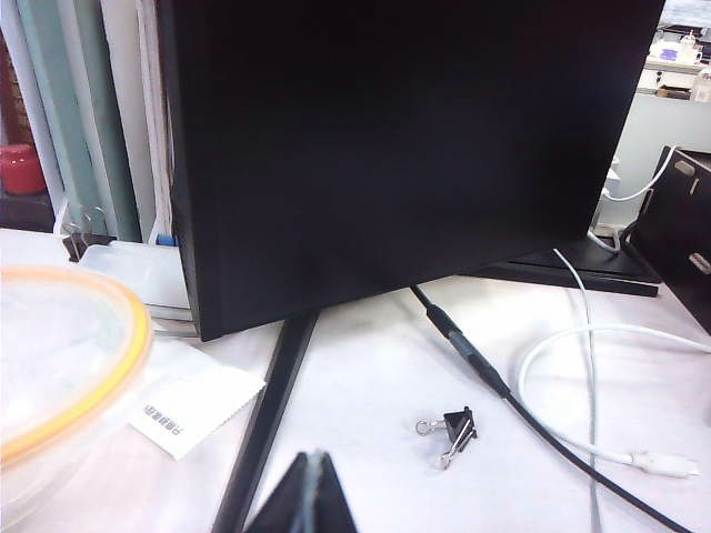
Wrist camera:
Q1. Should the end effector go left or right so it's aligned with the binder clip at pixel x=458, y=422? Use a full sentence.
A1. In this image, the binder clip at pixel x=458, y=422 sits on the gripper's right.

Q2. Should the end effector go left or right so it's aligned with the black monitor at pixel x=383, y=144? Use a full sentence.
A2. In this image, the black monitor at pixel x=383, y=144 sits on the gripper's right.

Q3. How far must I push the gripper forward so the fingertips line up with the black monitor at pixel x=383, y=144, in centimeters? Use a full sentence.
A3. Only counting the approach direction, the black monitor at pixel x=383, y=144 is forward of the fingertip plane by 23.6 centimeters.

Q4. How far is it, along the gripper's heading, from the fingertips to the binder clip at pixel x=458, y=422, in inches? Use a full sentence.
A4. The fingertips would draw level with the binder clip at pixel x=458, y=422 after a forward move of 6.1 inches.

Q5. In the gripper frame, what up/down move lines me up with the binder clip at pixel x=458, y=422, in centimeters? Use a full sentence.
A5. The gripper's vertical error to the binder clip at pixel x=458, y=422, expressed in its own frame, is 14.7 centimeters down.

